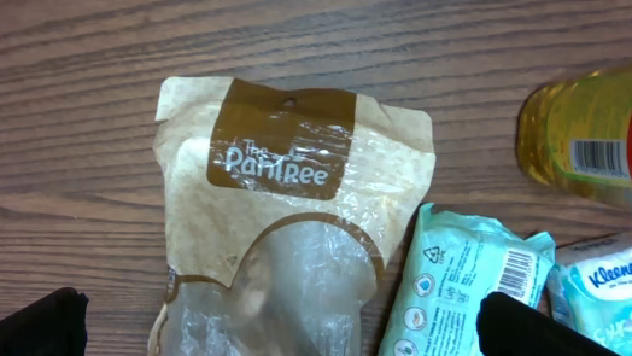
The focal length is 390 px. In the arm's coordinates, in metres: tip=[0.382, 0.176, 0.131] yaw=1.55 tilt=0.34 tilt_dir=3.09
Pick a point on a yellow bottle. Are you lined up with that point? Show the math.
Yellow bottle: pixel (600, 128)
Going straight down, the gripper lands at: (290, 214)
Error right in the image ≈ 0.131 m
Error up in the image ≈ 0.046 m
Image right, in the arm's axes = (cos(yaw), sin(yaw)) = (cos(1.55), sin(1.55)) = (0.021, 1.000)
Image up, in the arm's axes = (-sin(yaw), cos(yaw)) = (-1.000, 0.021)
Move = error right × image right + error up × image up = 0.131 × (0.021, 1.000) + 0.046 × (-1.000, 0.021) = (-0.043, 0.132) m
New position = tip + move = (0.382, 0.176) + (-0.043, 0.132) = (0.339, 0.308) m
Distance to move = √((-0.043)² + 0.132²) = 0.139 m
Lined up (within 0.02 m)? 0.139 ≥ 0.02, so no
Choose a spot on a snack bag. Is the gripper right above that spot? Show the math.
Snack bag: pixel (297, 167)
Going straight down, the gripper lands at: (290, 214)
Error right in the image ≈ 0.003 m
Error up in the image ≈ 0.025 m
Image right, in the arm's axes = (cos(yaw), sin(yaw)) = (cos(1.55), sin(1.55)) = (0.021, 1.000)
Image up, in the arm's axes = (-sin(yaw), cos(yaw)) = (-1.000, 0.021)
Move = error right × image right + error up × image up = 0.003 × (0.021, 1.000) + 0.025 × (-1.000, 0.021) = (-0.025, 0.004) m
New position = tip + move = (0.382, 0.176) + (-0.025, 0.004) = (0.357, 0.180) m
Distance to move = √((-0.025)² + 0.004²) = 0.025 m
Lined up (within 0.02 m)? 0.025 ≥ 0.02, so no
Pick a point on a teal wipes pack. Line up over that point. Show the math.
Teal wipes pack: pixel (470, 260)
Going straight down, the gripper lands at: (290, 214)
Error right in the image ≈ 0.099 m
Error up in the image ≈ -0.025 m
Image right, in the arm's axes = (cos(yaw), sin(yaw)) = (cos(1.55), sin(1.55)) = (0.021, 1.000)
Image up, in the arm's axes = (-sin(yaw), cos(yaw)) = (-1.000, 0.021)
Move = error right × image right + error up × image up = 0.099 × (0.021, 1.000) + (-0.025) × (-1.000, 0.021) = (0.027, 0.098) m
New position = tip + move = (0.382, 0.176) + (0.027, 0.098) = (0.409, 0.274) m
Distance to move = √(0.027² + 0.098²) = 0.102 m
Lined up to begin with (within 0.02 m)? 0.102 ≥ 0.02, so no
